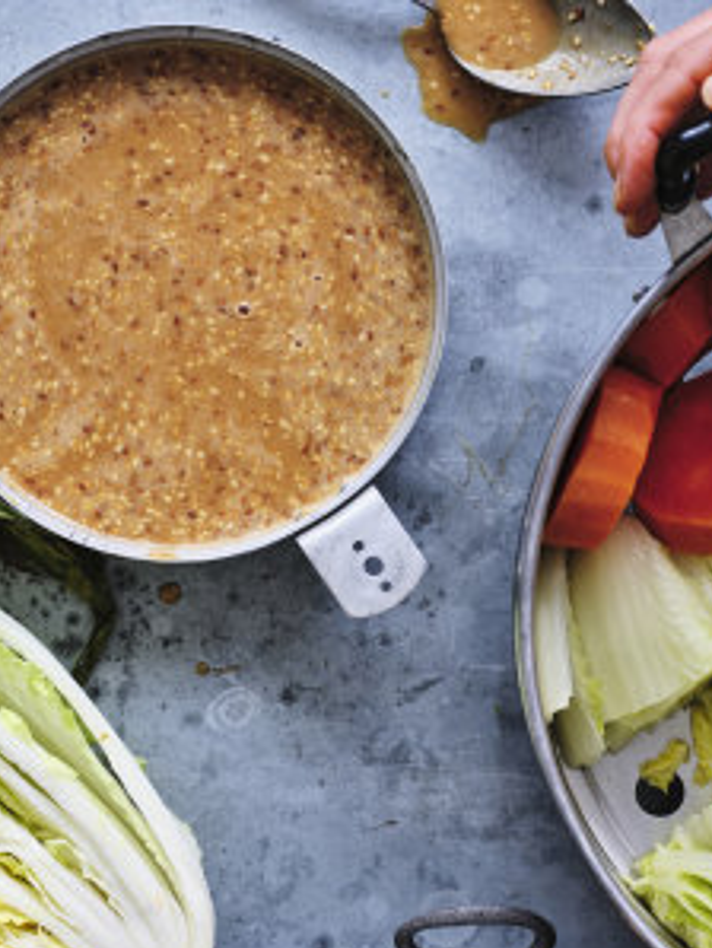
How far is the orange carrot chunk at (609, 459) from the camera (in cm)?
85.2
